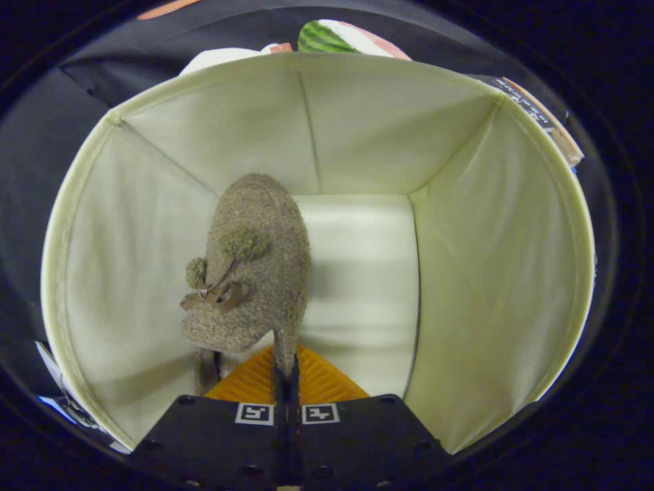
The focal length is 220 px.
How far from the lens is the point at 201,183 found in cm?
15.1

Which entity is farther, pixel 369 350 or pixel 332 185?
pixel 332 185

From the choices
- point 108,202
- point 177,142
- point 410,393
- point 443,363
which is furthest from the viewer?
point 410,393

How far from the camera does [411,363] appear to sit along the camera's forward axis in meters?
0.153

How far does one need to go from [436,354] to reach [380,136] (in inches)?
6.67

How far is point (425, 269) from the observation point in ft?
0.552

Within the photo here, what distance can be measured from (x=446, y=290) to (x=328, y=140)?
0.440 feet

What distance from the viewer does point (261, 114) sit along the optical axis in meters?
0.088

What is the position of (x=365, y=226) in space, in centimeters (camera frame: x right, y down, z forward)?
(3.4, -1.9, 19.0)

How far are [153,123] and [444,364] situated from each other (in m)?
0.247

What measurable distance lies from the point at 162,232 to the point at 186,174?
5.6 cm

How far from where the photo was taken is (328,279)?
0.175m

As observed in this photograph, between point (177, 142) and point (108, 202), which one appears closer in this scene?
point (108, 202)

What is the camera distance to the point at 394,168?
145mm

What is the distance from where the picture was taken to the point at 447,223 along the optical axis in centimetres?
13.4

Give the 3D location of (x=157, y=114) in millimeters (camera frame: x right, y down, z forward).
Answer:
(-82, -80, 65)

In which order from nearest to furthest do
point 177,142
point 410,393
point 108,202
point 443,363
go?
point 108,202, point 177,142, point 443,363, point 410,393

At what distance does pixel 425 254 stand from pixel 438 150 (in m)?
0.095

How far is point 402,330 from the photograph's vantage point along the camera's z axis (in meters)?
0.163

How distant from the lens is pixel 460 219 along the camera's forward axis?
0.388 feet

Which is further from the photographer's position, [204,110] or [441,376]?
[441,376]

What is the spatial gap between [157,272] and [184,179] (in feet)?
0.263

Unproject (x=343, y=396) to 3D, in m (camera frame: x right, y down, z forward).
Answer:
(0.011, 0.075, 0.073)
